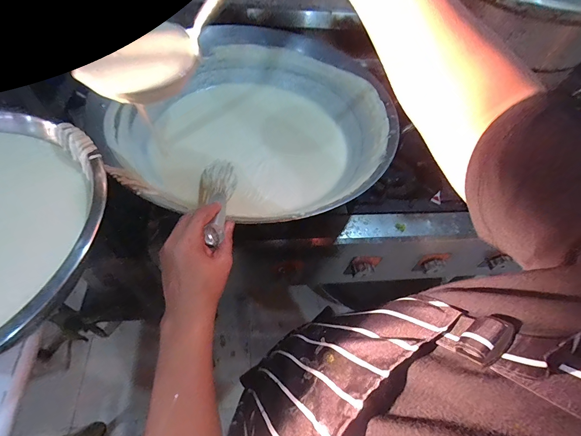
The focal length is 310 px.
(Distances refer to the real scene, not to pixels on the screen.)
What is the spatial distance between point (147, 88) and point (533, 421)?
1.297 feet

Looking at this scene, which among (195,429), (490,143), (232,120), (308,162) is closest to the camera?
(490,143)

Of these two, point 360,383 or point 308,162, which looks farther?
point 308,162

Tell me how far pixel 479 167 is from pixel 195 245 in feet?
0.888

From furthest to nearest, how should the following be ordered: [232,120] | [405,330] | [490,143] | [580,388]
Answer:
1. [232,120]
2. [490,143]
3. [405,330]
4. [580,388]

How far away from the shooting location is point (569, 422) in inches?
5.21

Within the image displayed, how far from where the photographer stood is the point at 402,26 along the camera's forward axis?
0.848 feet

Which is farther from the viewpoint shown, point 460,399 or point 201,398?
point 201,398

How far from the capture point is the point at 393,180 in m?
0.683

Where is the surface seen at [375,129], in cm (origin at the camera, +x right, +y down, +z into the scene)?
(17.1, -17.8, 62.2)

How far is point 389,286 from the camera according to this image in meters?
0.835

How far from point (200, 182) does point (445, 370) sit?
0.489 meters

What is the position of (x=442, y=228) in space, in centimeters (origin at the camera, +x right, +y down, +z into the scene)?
(32.4, 2.3, 65.6)

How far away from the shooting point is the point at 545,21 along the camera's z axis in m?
0.596

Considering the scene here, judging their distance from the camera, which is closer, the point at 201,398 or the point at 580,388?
the point at 580,388

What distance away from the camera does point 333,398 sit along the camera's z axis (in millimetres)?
197

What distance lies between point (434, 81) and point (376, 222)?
15.80 inches

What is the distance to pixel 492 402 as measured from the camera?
0.509ft

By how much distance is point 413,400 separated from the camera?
17.7 centimetres

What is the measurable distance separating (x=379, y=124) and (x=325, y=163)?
13.3 centimetres

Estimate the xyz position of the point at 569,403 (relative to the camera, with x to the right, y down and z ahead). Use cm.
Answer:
(12.3, 8.2, 13.6)

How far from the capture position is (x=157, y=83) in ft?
1.076

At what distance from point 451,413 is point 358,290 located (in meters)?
0.720
